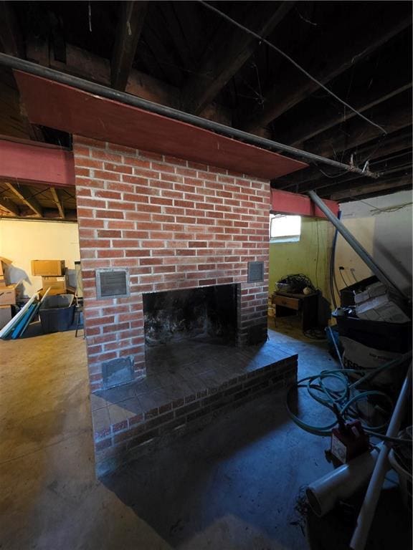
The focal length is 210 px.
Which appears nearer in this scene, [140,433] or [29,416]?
[140,433]

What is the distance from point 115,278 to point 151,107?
1.16 m

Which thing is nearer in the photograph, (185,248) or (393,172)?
(185,248)

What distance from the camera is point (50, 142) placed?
1.90 m

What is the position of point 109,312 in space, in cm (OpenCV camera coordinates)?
(-78, 30, 168)

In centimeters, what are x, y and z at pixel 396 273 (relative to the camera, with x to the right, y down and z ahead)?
(222, -1, 246)

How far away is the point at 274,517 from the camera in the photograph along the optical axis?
1160 millimetres

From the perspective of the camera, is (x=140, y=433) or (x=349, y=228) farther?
(x=349, y=228)

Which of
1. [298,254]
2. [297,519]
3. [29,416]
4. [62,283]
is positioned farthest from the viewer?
[62,283]

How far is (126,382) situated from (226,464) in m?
0.97

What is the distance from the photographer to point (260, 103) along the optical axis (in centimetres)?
145

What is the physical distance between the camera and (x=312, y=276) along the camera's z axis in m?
4.18

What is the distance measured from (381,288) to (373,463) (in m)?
1.86

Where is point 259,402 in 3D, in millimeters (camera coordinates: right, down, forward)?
(511, 1234, 2035)

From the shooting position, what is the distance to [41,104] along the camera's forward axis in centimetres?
112

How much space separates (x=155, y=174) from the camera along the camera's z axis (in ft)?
5.85

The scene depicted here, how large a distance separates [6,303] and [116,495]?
4.96 m

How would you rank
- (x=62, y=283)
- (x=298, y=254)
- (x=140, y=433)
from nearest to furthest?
(x=140, y=433), (x=298, y=254), (x=62, y=283)

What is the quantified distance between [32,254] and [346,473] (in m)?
6.78

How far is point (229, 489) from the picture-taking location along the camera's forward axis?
129cm

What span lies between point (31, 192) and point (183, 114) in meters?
3.69

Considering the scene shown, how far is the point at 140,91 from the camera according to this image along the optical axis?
1324 mm

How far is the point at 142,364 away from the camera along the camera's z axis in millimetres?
1849
